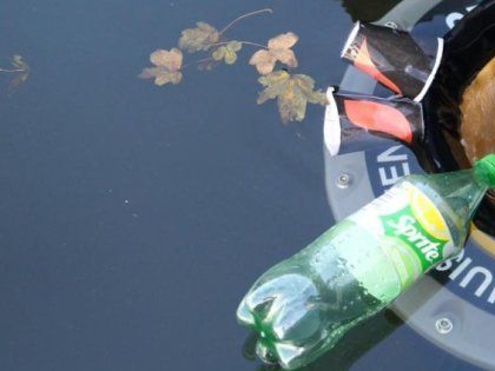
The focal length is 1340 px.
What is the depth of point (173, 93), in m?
1.533
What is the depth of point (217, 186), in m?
1.468
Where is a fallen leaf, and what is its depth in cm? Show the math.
Location: (290, 93)
Edge pixels: (258, 81), (323, 104)
Apparent size = √((323 − 258)² + (104 − 81)²) = 69 px
True size ≈ 7.7 cm
Depth = focal length × true size / apparent size = 1340 × 7.7 / 69 = 149.5 cm
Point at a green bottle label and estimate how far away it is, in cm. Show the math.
Location: (406, 231)
Edge pixels: (383, 194), (429, 267)
Apparent size = √((429 − 383)² + (267 − 194)²) = 86 px
True size ≈ 8.5 cm
Depth = focal length × true size / apparent size = 1340 × 8.5 / 86 = 132.4 cm
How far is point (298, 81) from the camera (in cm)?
150.5
